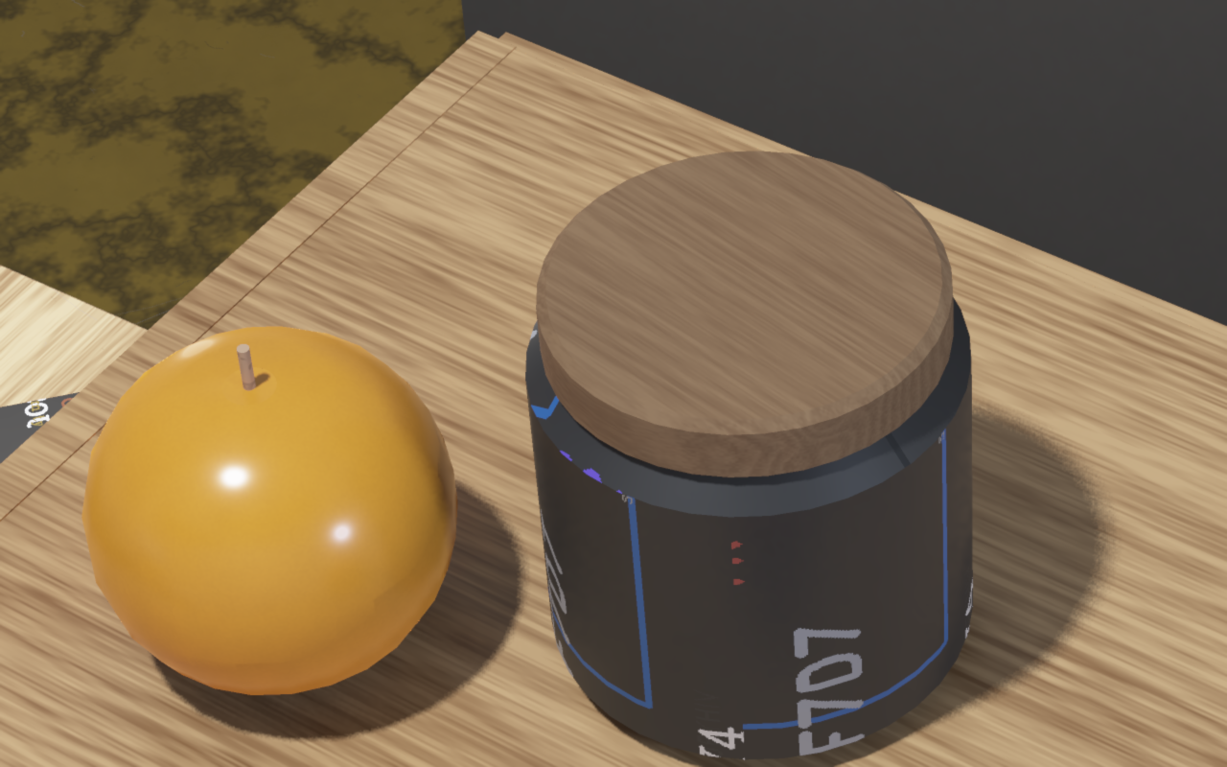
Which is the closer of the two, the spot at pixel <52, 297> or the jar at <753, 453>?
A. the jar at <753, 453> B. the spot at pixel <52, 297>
A. the jar at <753, 453>
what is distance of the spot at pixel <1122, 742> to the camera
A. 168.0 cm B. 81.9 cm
B. 81.9 cm
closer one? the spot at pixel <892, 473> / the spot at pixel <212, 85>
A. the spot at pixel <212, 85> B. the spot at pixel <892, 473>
B. the spot at pixel <892, 473>
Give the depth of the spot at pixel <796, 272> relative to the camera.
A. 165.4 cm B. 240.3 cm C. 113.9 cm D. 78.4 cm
D. 78.4 cm
